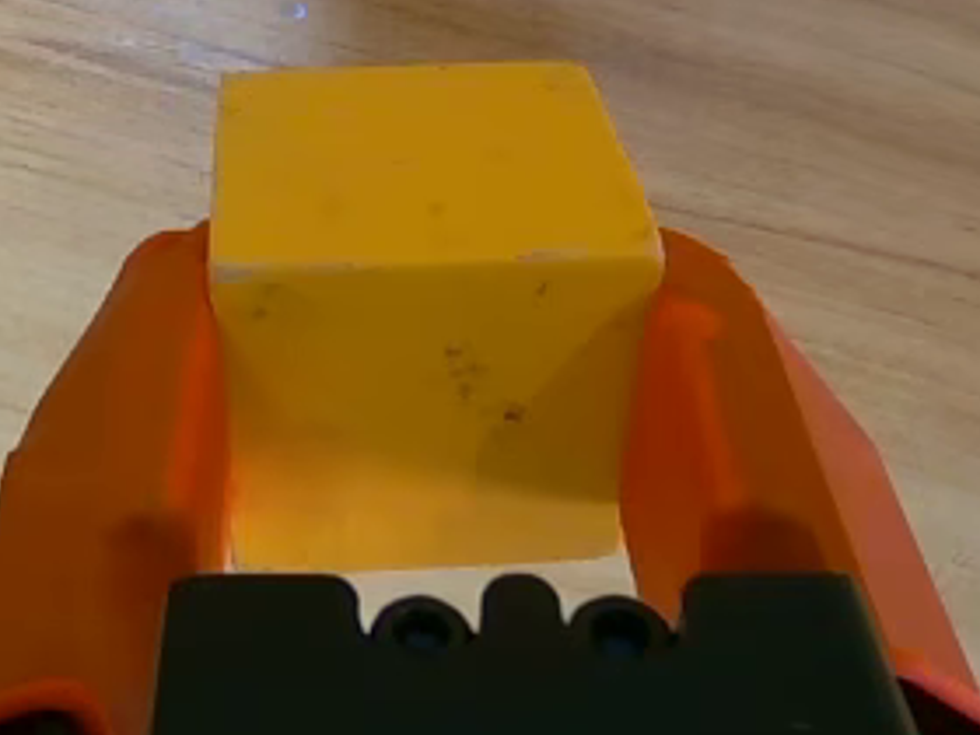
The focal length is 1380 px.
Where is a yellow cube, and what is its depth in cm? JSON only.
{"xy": [428, 232], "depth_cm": 12.6}
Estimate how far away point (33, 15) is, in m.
0.205
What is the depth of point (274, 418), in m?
0.133
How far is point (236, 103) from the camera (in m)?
0.143
